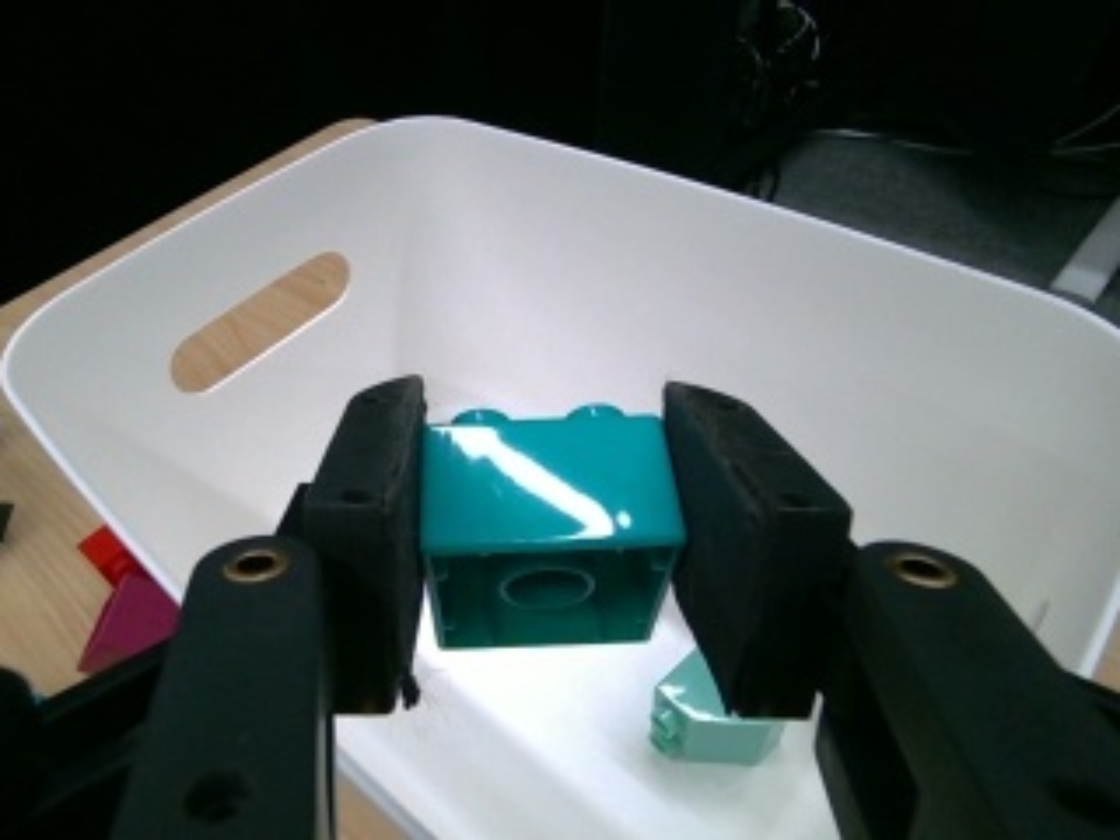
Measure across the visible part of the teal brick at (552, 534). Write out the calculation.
True size: about 3.1 cm
Edge pixels: (547, 418), (557, 642)
Size in pixels = sqrt((557 - 547)^2 + (642 - 418)^2) = 224 px
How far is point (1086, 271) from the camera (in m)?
1.302
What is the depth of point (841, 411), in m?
0.235
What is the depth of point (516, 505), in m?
0.095
